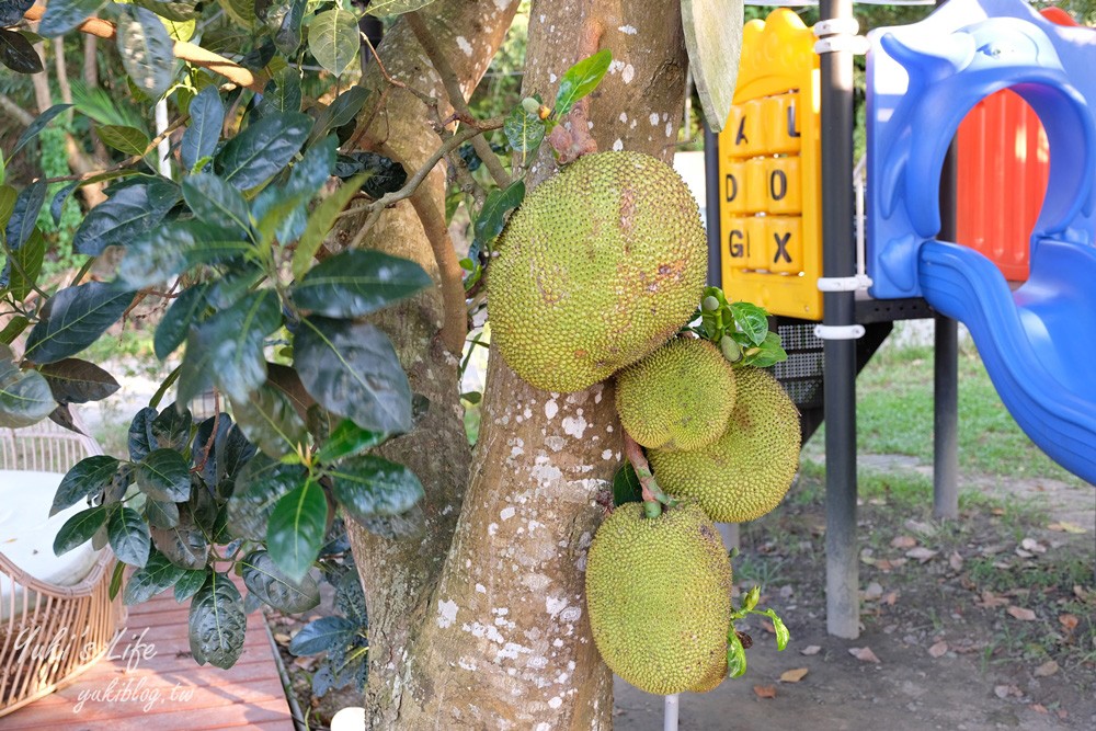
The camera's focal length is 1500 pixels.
Along the viewing direction, how far away is the point at column 880, row 285? Report lengths in metres. Roughly is fine. Leave out the unit.
3.9
How far from the camera would you say the small jackfruit at column 596, row 270 is? Report lengths in metres. Roughly is fine. Leave out the unit.
2.2
Which is nearest the camera out of the point at column 525, row 429 and the metal pole at column 946, row 375?
point at column 525, row 429
Camera distance of the yellow plastic panel at column 774, row 171? Report lengths in metres. Roughly is fine. Leave out the unit.
4.1
If I drew a straight line from the yellow plastic panel at column 774, row 171 to the small jackfruit at column 596, row 270, how long would it be? Report lengths in metres. Roughly is fine. Leave out the unit.
2.0
